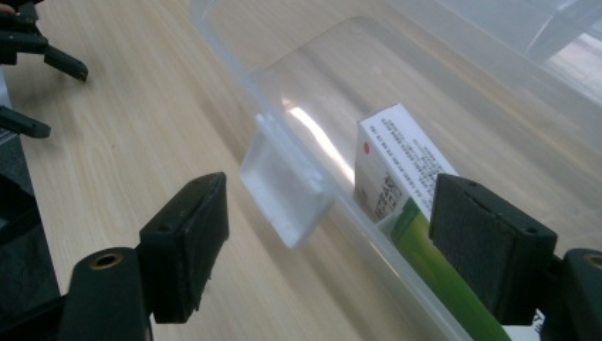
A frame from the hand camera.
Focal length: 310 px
Question: So how much further back is the box at pixel [398, 152] than the point at [418, 293], then? Reply in plain English.
Answer: Depth difference is 1.1 inches.

Question: Is it the point at [97, 115] or the point at [212, 223] that's closer to the camera? Reply in plain English.
Answer: It looks like the point at [212, 223] is nearer.

Question: Which object, the point at [162, 83] or the point at [453, 222], has more distance to the camera? Reply in plain English.
Answer: The point at [162, 83] is the farther one.

Question: I'd like to know the distance between the box at pixel [398, 152] and the point at [212, 223]. Reply in plain English.
Answer: About 4.3 inches, straight-line.

Question: I'd like the distance from the camera to the point at [46, 54]. Reply in plain English.
Answer: Its depth is about 12.8 inches.

Question: The point at [156, 193] — depth? Reply in plain English.
Answer: That's 11.1 inches.

